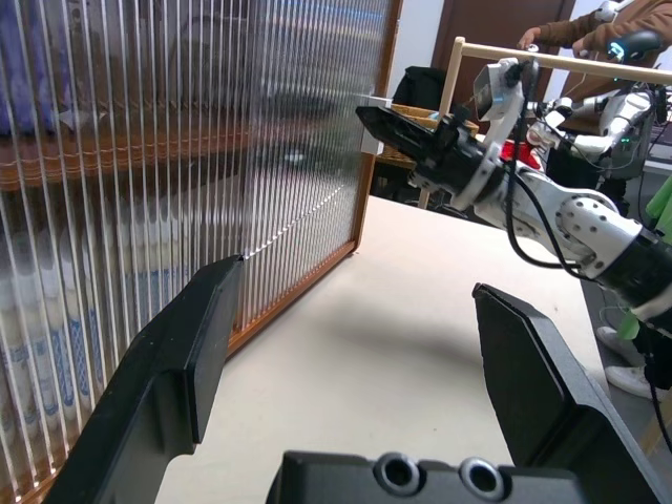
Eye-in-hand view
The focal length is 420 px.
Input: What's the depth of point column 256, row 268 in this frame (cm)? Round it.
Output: 31 cm.
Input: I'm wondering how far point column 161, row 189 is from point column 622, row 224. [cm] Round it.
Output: 34 cm.
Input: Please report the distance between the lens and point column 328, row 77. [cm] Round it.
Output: 31 cm.
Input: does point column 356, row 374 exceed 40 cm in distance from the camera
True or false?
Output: False.
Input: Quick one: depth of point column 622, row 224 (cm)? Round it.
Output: 32 cm.
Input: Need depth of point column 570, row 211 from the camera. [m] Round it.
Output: 0.34 m.
